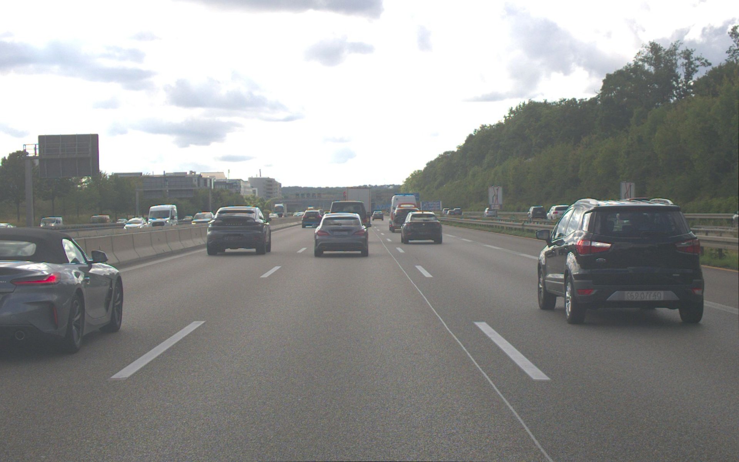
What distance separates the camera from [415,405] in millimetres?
10210

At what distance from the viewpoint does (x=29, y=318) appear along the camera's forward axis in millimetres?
11577

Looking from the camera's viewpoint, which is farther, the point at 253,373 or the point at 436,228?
the point at 436,228

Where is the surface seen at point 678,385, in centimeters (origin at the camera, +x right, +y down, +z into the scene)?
(266, 135, 1128)

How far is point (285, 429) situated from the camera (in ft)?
29.7

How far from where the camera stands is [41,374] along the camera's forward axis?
39.1 ft

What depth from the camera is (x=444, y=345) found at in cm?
1435

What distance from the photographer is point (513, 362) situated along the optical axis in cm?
1297

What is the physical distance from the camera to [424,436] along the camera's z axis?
8.84 metres

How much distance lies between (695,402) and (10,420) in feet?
16.9

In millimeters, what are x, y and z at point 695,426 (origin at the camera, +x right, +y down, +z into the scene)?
(2270, 1372, 9124)

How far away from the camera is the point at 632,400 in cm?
1031

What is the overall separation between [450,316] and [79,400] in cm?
872

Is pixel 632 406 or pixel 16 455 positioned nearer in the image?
pixel 16 455

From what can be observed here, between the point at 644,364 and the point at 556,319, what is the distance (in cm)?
521

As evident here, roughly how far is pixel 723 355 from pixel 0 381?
7.18 metres

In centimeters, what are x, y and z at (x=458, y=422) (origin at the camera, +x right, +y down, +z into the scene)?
(65, 139, 945)

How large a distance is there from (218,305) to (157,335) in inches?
189

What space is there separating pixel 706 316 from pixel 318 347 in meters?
4.96

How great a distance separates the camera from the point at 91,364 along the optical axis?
42.3 feet

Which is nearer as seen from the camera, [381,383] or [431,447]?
[431,447]

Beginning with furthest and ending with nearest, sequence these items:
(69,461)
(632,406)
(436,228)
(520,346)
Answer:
(436,228)
(520,346)
(632,406)
(69,461)

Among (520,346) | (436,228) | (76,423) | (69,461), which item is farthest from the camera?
(436,228)
